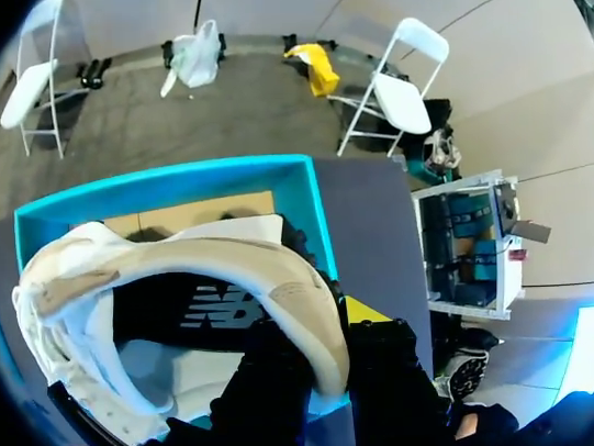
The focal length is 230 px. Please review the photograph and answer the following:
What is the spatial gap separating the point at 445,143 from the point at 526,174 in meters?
0.718

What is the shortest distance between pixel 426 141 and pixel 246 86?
1.216 m

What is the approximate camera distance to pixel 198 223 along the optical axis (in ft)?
1.023

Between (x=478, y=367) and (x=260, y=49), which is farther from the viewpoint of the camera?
(x=260, y=49)

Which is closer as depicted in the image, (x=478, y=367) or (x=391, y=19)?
(x=478, y=367)

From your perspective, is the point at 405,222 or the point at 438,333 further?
the point at 438,333

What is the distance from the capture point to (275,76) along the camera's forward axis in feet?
4.101

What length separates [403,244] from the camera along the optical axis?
45.9 cm

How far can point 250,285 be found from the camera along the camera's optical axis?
0.077 m

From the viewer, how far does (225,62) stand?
1139 mm

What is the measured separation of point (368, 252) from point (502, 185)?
100.4cm

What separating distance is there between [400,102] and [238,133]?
0.876 meters

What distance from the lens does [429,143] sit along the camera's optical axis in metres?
1.302

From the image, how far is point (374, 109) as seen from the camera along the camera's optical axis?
1.390 m

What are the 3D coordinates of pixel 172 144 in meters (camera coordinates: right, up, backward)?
(-0.641, 0.381, -1.004)

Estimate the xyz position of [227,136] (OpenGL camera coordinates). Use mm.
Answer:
(-371, 438, -1109)

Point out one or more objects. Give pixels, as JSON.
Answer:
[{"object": "black insole", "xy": [211, 311]}]

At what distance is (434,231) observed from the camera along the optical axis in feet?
4.166
